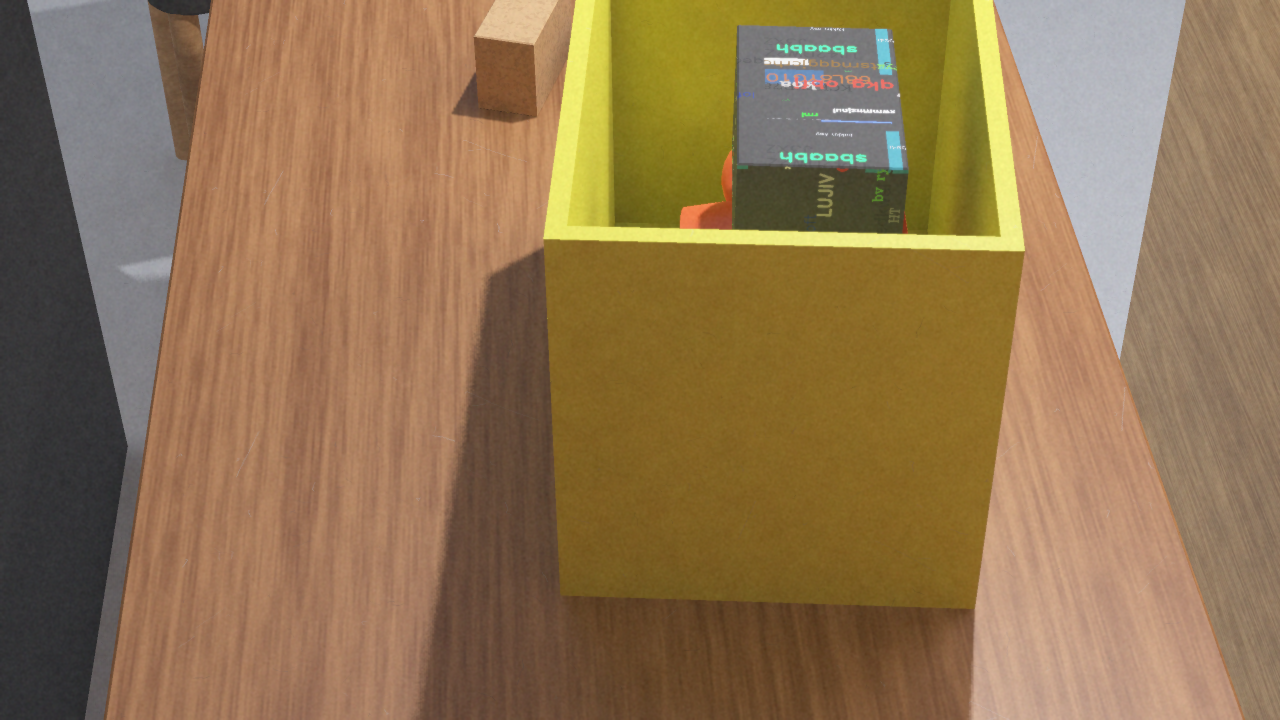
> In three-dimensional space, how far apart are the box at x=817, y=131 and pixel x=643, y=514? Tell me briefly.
It's about 195 mm.
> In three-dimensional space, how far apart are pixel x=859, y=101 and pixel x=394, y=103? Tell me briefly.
It's about 451 mm.
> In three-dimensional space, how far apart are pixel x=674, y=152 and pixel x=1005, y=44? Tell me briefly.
It's about 294 mm.
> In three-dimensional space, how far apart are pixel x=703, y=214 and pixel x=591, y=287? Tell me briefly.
It's about 180 mm.
